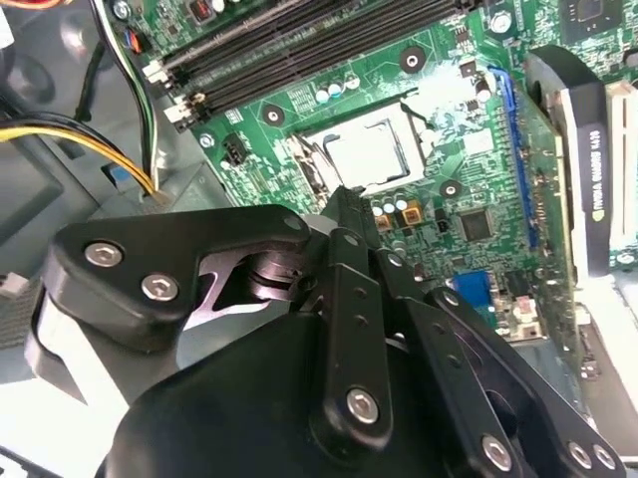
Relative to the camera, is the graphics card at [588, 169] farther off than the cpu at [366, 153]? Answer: No.
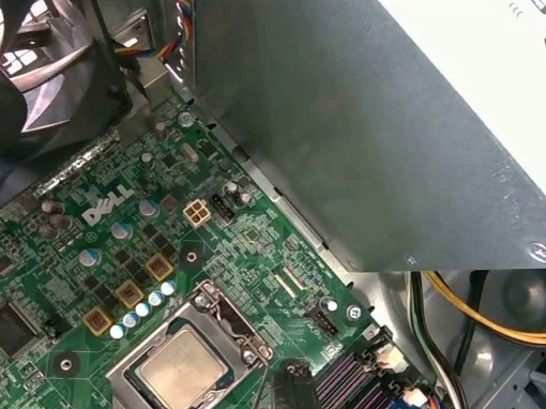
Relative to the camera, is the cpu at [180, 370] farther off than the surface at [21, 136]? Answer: Yes.
